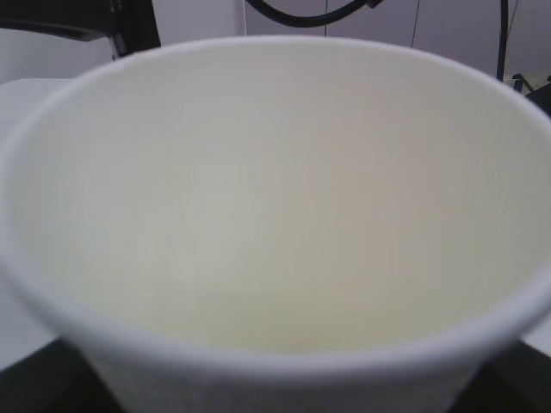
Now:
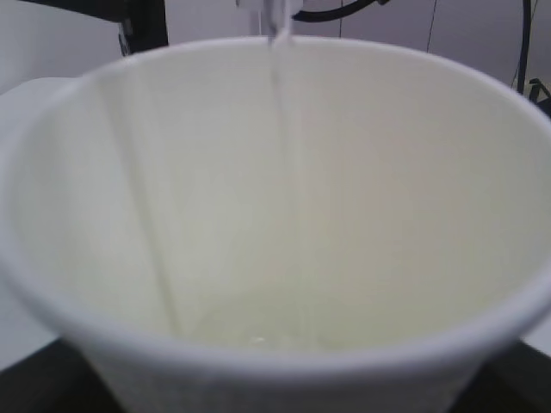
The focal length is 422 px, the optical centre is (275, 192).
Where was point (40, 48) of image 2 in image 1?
[20, 48]
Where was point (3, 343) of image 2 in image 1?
out of view
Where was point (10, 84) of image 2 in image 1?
out of view
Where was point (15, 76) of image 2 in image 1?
out of view
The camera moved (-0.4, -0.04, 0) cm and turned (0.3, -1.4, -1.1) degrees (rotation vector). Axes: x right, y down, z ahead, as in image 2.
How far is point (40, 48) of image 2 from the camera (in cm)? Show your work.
In image 1: (20, 48)
Lens distortion: small
With the camera's turn undone = (20, 48) rotated by (-0.3, 1.4, 1.1) degrees = (37, 48)
Disparity in x = 37 − 40 = -3 px, too small to triangulate
Depth ≈ 60.2 cm
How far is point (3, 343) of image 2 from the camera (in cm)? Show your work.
In image 1: out of view, so can't triangulate
Depth ≈ 23.6 cm
